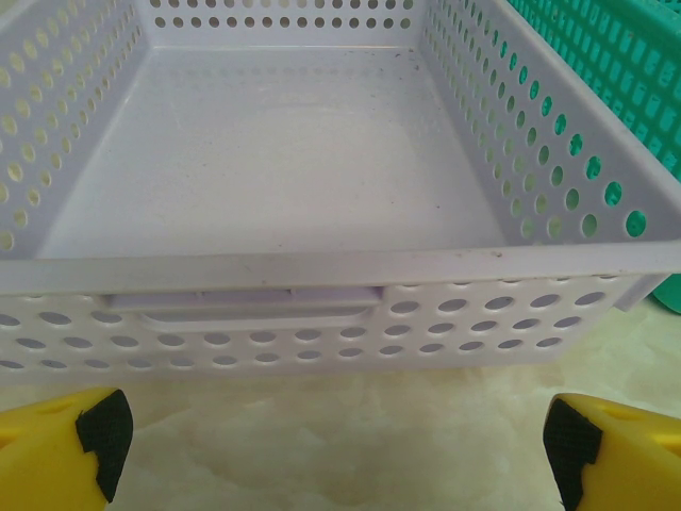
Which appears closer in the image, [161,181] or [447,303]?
[447,303]

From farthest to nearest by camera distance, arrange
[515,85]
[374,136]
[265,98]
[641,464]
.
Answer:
[265,98], [374,136], [515,85], [641,464]

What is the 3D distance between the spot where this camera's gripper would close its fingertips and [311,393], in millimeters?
73

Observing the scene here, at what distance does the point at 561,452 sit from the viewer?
0.290 ft

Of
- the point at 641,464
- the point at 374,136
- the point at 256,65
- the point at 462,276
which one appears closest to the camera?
the point at 641,464

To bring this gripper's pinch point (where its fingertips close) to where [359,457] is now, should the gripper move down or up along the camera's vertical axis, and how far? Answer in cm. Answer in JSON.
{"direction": "down", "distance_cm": 3.6}

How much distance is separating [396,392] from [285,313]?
0.07m

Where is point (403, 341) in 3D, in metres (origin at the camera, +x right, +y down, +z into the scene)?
(0.024, 0.028, 0.144)

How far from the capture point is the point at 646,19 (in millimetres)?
172

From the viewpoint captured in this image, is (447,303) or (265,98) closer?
(447,303)

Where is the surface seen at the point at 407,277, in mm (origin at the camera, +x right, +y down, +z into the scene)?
(18, 4, 101)

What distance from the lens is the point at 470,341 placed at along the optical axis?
0.15 m

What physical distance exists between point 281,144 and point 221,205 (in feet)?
0.21

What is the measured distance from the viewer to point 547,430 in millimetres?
94

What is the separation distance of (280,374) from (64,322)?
7.8cm

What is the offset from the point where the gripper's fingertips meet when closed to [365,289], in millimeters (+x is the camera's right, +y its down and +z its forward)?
(8, -26, 21)

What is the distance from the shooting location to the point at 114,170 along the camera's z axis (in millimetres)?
249

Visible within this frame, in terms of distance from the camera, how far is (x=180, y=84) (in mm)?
320

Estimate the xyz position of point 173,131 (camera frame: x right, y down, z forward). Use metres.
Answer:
(-0.107, -0.085, 0.279)

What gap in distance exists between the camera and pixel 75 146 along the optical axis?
24.1 centimetres

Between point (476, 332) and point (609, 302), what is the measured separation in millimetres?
42

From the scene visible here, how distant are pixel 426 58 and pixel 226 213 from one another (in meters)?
0.23

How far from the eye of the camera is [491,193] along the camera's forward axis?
233 millimetres

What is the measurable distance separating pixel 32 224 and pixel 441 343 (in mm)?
196

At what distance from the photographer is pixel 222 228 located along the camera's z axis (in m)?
0.22

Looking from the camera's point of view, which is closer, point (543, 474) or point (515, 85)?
point (543, 474)

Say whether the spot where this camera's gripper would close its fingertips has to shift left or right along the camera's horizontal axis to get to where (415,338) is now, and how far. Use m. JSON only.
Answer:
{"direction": "right", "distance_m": 0.027}
